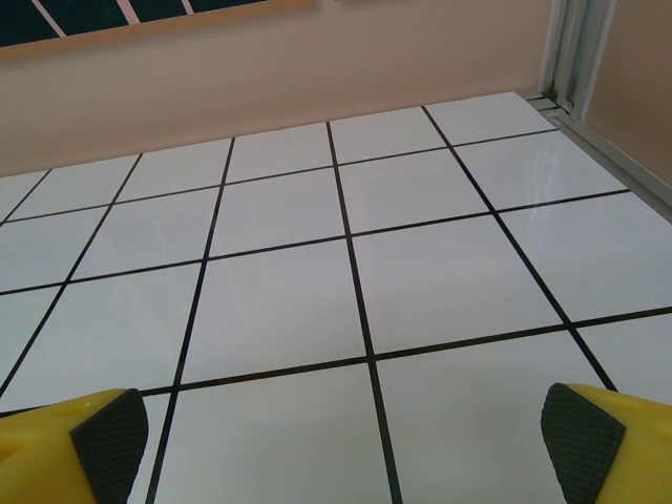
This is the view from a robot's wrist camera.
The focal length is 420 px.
Relative to the camera, point <54, 160> sits at a depth of 18 inches.
Of point <511, 426> and point <29, 464>, the one nearer the lens is point <29, 464>.
Taking depth into account, point <129, 454> and point <502, 250> are 9 inches apart.
